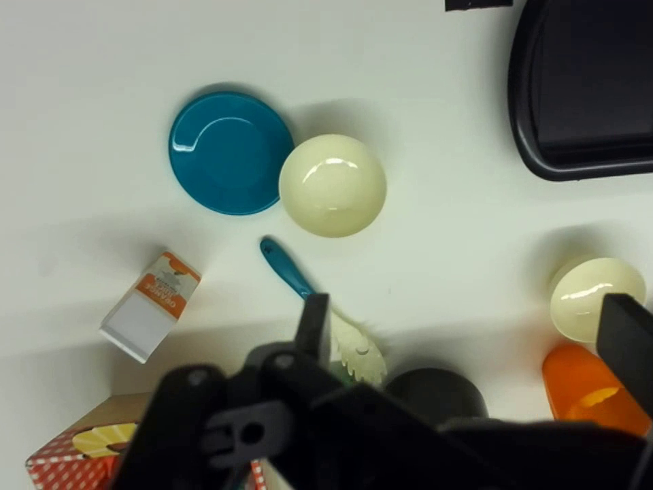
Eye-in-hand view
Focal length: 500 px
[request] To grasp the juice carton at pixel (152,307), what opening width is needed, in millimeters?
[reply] 41mm
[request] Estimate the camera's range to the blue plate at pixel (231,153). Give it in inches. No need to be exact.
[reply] 16in
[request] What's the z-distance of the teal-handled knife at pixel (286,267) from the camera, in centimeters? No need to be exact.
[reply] 43cm
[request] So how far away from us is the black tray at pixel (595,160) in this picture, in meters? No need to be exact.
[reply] 0.39m
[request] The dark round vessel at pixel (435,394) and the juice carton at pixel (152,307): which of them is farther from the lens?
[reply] The dark round vessel
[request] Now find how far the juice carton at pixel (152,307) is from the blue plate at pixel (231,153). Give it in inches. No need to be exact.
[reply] 5in
